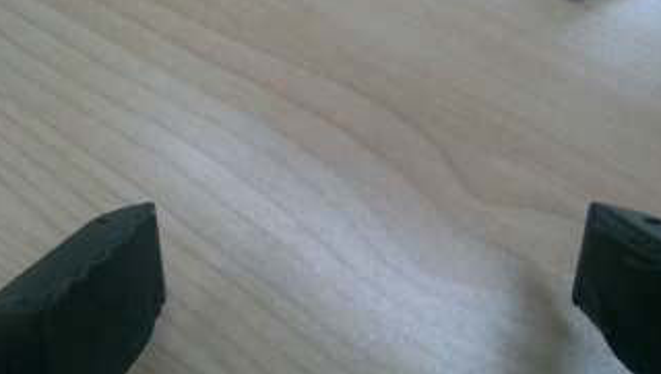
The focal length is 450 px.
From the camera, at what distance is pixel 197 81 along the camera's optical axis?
13.9 cm

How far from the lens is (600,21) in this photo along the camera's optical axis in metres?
0.146

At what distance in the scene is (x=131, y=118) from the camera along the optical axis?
13.3 centimetres

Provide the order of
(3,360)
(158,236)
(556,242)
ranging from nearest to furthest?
(3,360) → (158,236) → (556,242)

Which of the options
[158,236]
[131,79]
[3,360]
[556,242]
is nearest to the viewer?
[3,360]

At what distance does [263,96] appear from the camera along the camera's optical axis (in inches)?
5.33

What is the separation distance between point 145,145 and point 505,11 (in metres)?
0.122

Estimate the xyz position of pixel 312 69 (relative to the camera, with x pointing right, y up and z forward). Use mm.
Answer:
(-5, 36, 140)

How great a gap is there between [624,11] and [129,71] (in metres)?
0.161

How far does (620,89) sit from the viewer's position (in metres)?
0.133

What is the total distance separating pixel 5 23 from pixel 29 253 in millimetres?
89

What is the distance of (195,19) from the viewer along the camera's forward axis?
151 millimetres

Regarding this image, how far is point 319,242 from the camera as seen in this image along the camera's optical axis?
113mm

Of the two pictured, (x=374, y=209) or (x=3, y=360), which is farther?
(x=374, y=209)

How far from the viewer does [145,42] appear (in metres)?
0.147

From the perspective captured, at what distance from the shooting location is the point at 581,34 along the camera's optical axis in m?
0.144

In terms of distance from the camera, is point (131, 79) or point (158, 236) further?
point (131, 79)

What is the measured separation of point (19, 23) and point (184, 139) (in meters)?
0.081

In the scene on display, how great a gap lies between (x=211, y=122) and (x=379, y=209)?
0.055m

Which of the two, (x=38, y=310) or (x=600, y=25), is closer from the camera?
(x=38, y=310)

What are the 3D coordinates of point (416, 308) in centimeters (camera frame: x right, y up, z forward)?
(2.0, -2.9, 10.5)

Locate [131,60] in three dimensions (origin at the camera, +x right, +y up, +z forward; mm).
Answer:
(-64, 40, 143)

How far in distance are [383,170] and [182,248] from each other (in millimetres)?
56
